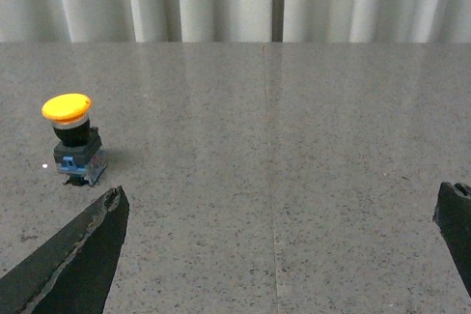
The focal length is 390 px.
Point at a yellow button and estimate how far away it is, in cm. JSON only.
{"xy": [69, 106], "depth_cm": 31.8}
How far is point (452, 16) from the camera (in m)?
0.68
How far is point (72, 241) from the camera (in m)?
0.08
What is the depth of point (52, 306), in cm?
6.7
